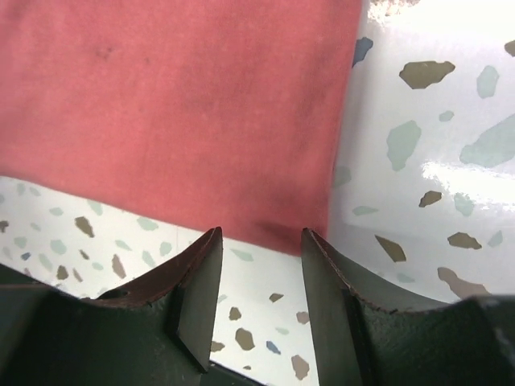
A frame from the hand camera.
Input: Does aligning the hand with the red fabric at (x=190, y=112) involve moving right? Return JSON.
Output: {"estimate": false}
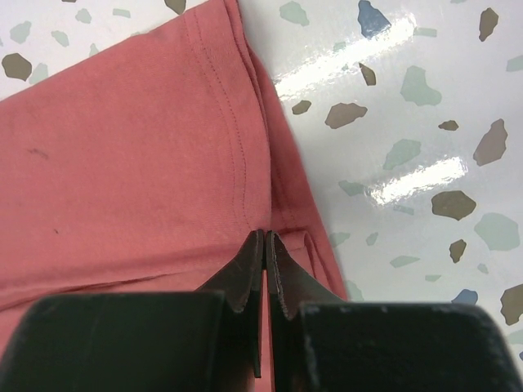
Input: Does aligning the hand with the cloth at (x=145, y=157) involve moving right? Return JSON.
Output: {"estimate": false}
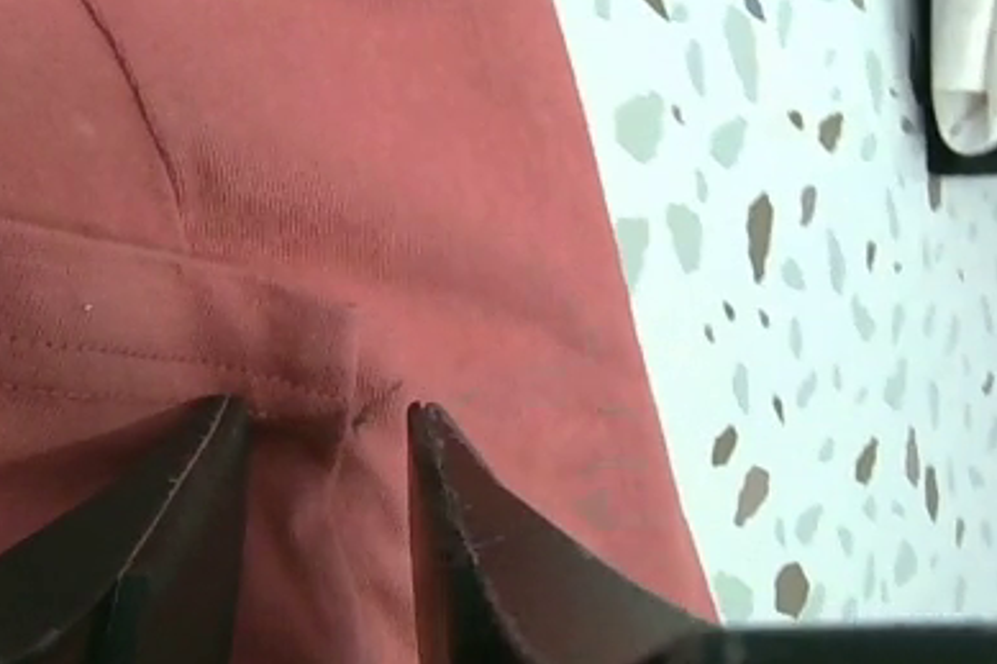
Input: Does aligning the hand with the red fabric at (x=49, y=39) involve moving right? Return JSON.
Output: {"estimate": false}
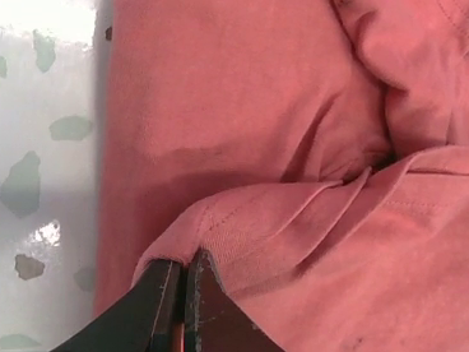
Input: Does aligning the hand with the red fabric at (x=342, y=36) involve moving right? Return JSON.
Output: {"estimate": true}
